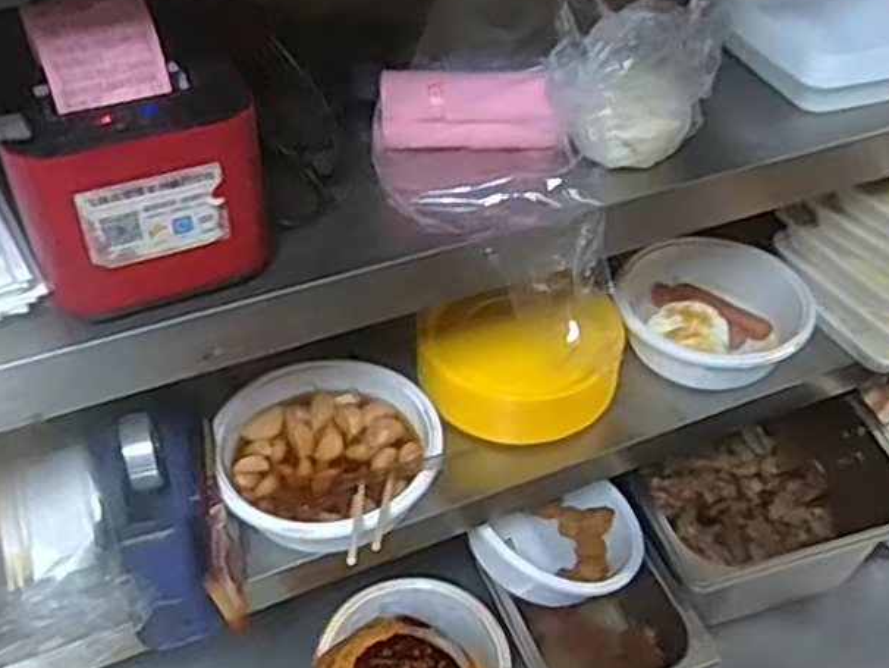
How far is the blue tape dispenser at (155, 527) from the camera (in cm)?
65.2
